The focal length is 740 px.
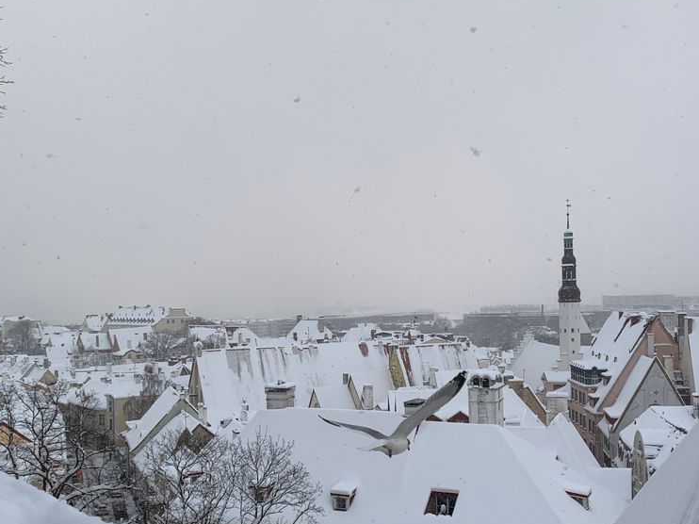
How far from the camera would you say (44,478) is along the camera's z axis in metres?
17.2

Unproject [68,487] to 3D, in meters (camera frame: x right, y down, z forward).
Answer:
(-8.09, 6.49, 20.73)

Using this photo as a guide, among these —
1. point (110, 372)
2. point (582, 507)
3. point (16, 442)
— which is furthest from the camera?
point (110, 372)

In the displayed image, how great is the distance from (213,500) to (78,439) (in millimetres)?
12424

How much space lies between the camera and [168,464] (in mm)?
23478

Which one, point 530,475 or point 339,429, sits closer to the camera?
point 530,475

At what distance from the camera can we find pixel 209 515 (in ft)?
60.3

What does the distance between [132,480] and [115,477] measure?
2.98 meters

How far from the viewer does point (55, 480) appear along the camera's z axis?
21.3 meters

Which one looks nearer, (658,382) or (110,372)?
(658,382)

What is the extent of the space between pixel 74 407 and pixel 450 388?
31710 millimetres

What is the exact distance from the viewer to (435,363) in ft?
198

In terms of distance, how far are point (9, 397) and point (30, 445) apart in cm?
450

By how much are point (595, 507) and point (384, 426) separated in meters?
7.36

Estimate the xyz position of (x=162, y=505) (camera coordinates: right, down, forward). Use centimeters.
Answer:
(-548, 713, 2109)

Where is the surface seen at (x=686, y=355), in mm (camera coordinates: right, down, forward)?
(20354, 5724, 44810)

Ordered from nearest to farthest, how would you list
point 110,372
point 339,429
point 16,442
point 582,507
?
1. point 582,507
2. point 339,429
3. point 16,442
4. point 110,372

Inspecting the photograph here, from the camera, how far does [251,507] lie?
19.6 meters

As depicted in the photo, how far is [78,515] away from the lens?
135 inches

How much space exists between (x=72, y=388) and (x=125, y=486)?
41200mm

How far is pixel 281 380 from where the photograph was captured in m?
48.8

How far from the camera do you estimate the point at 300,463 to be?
73.0ft

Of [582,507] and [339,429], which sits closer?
[582,507]
